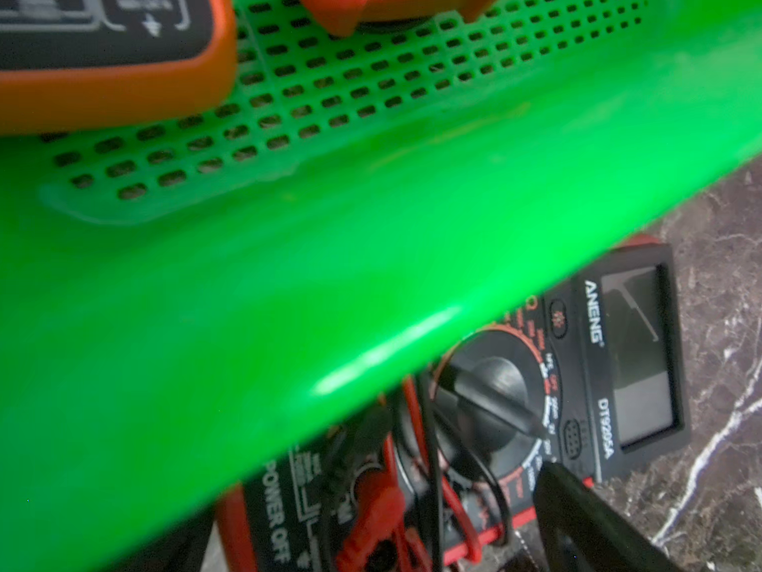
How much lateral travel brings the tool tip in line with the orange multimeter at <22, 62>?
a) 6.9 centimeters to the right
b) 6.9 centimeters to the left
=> b) 6.9 centimeters to the left
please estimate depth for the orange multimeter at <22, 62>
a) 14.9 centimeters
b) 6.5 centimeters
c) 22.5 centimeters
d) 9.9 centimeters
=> b) 6.5 centimeters
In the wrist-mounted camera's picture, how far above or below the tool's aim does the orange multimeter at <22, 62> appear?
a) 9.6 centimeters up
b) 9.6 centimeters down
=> a) 9.6 centimeters up
